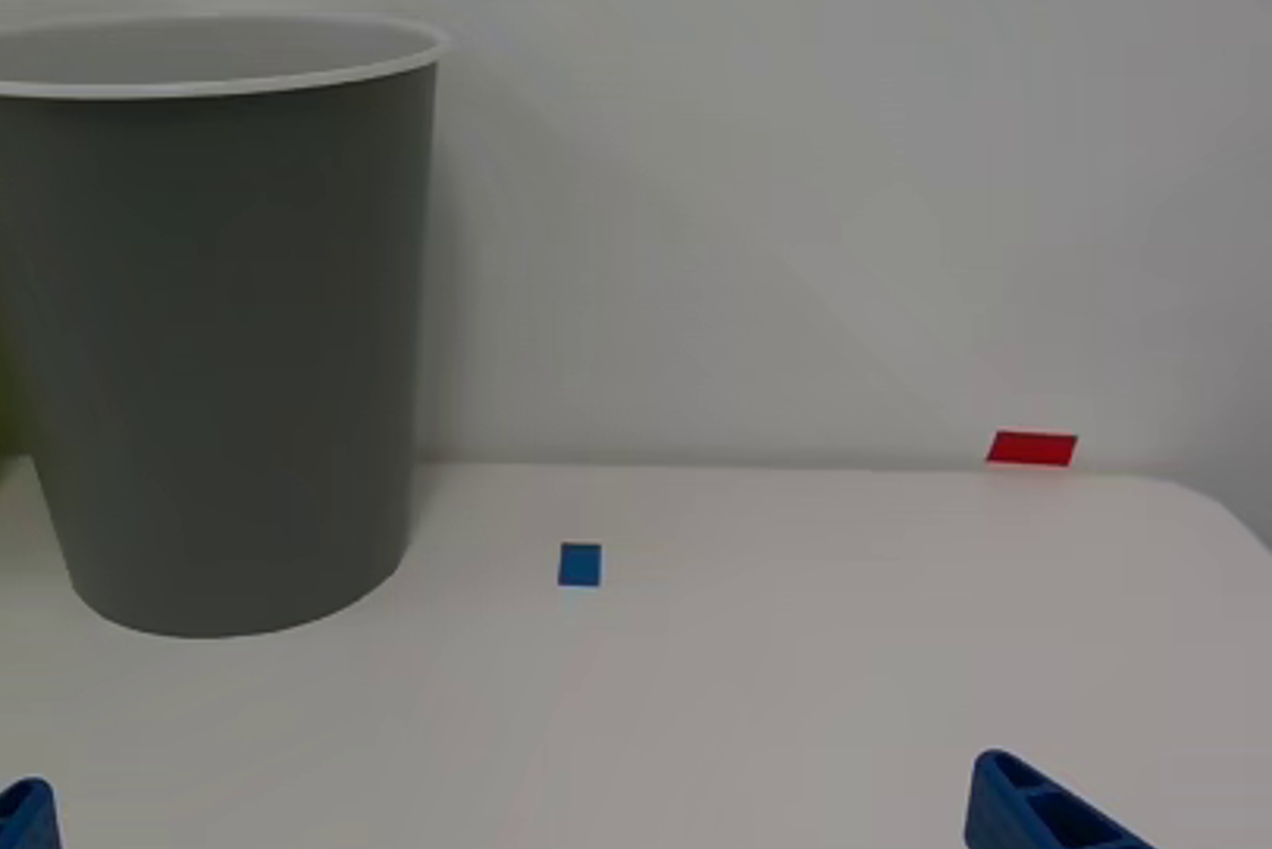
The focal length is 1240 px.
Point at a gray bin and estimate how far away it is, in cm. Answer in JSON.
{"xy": [205, 296], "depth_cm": 43.9}
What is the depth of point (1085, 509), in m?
0.62
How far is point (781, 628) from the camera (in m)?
0.52
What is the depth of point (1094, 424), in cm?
64.8
